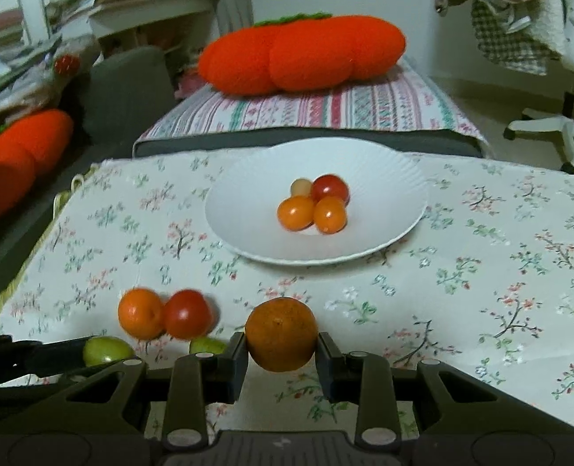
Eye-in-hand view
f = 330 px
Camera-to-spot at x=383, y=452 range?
around 5.0 centimetres
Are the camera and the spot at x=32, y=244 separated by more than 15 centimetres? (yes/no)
yes
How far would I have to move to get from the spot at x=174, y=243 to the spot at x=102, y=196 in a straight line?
around 18.5 centimetres
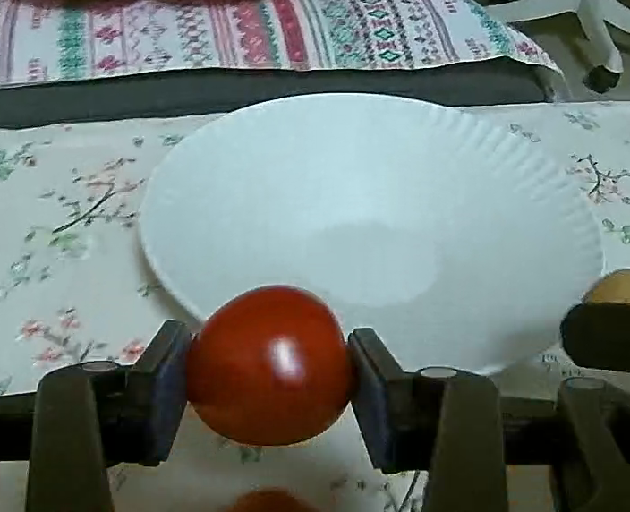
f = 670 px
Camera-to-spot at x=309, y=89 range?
around 43.6 centimetres
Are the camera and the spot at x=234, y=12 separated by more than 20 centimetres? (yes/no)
yes
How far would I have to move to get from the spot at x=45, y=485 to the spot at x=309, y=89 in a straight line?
around 39.1 centimetres
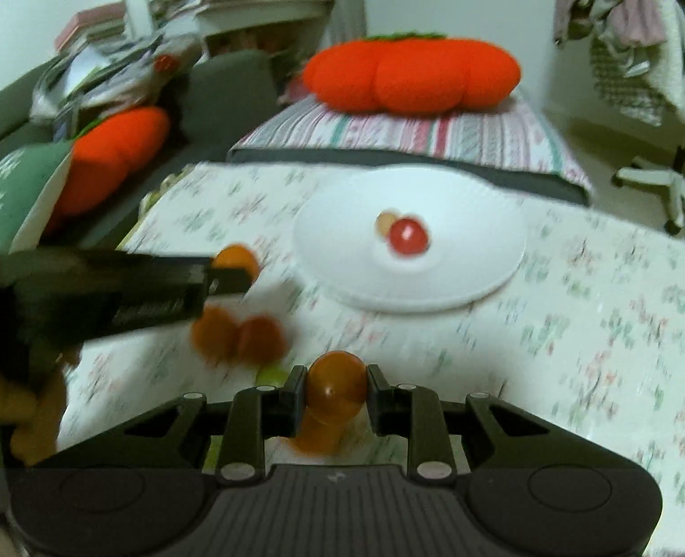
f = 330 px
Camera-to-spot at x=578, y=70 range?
around 113.5 centimetres
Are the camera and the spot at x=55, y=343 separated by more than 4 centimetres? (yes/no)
yes
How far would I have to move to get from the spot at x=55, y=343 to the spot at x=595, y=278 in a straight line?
around 39.9 centimetres
